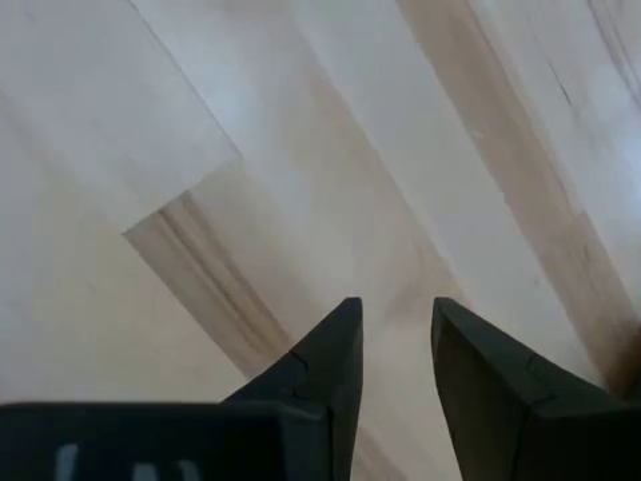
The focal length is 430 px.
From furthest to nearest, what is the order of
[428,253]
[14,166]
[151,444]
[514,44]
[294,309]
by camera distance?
[514,44]
[428,253]
[294,309]
[14,166]
[151,444]

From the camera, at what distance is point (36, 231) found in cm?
12.9

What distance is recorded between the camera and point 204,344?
144 millimetres

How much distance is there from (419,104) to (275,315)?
0.104m

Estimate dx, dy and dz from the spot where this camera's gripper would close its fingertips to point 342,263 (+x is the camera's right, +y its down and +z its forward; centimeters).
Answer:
(-1.2, -1.1, 5.5)

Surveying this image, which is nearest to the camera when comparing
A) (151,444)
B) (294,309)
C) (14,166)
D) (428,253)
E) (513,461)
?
(151,444)

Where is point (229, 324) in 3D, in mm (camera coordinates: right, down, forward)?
(-30, 28, 147)

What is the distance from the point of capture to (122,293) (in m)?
0.136

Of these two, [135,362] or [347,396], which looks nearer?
[347,396]

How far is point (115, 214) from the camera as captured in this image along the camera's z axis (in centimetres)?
13.6

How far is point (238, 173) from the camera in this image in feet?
0.493

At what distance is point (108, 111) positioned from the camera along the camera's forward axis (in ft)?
0.449

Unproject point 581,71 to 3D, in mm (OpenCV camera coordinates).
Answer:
(138, -90, 218)

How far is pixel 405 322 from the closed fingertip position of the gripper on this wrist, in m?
0.066

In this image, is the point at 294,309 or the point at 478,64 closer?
the point at 294,309

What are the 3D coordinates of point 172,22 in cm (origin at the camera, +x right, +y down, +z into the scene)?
(-4.7, -7.1, 14.5)

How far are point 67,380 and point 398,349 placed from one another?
11.1 cm

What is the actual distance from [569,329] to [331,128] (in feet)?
0.505

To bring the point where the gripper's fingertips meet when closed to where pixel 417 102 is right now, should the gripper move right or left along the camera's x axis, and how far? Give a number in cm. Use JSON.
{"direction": "right", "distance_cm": 2.0}

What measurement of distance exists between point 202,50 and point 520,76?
0.478 ft

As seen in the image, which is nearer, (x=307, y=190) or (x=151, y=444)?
(x=151, y=444)

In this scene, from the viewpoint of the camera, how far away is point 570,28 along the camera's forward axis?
0.709ft

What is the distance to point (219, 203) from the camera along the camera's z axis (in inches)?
5.81

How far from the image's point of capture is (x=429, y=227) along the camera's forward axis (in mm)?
178

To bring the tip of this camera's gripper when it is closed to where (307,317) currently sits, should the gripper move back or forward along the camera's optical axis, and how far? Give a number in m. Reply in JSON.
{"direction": "forward", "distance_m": 0.049}

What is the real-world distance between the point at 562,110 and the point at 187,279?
19.6 cm

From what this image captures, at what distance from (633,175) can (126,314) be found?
261 mm
